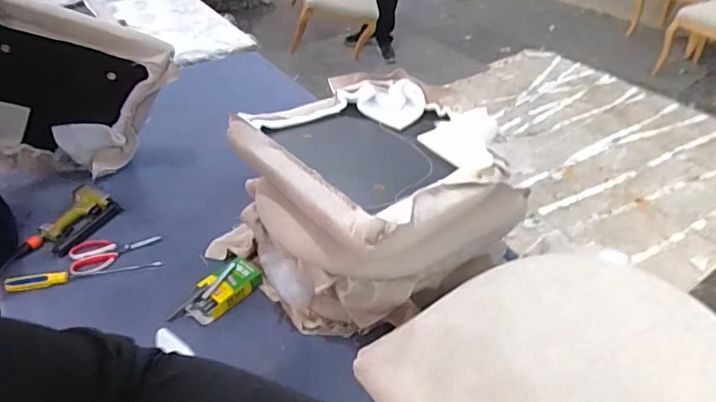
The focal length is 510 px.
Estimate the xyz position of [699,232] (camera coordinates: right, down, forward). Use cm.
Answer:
(158.1, 14.4, 237.5)

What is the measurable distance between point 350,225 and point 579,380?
1.256 feet

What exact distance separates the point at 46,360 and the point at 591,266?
0.752m

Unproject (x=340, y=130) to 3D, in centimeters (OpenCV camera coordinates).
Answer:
(-3.8, -14.9, 108.4)

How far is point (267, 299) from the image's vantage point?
105.2 cm

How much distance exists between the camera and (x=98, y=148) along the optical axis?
1.419 meters

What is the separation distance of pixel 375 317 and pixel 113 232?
0.685 m

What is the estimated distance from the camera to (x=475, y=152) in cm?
97.8

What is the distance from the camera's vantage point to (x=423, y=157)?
100.9 centimetres

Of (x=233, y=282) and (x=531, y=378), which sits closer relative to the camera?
(x=531, y=378)

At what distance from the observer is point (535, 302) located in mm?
751

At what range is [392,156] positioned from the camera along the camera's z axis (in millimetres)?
1010

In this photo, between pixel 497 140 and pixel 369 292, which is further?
pixel 497 140

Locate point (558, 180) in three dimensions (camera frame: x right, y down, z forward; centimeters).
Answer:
(106.8, -11.1, 272.7)

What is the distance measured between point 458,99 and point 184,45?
176.6 centimetres

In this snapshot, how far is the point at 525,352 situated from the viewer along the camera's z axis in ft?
2.263

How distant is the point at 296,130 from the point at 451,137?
12.57 inches

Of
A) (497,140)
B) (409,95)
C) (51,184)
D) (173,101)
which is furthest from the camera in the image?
(173,101)

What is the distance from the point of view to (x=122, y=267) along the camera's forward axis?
1.135m

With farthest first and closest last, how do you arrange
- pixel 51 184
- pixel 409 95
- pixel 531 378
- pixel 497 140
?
pixel 51 184 > pixel 409 95 > pixel 497 140 > pixel 531 378

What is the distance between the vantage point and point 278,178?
0.940 meters

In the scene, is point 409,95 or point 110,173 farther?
point 110,173

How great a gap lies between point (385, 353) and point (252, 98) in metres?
1.148
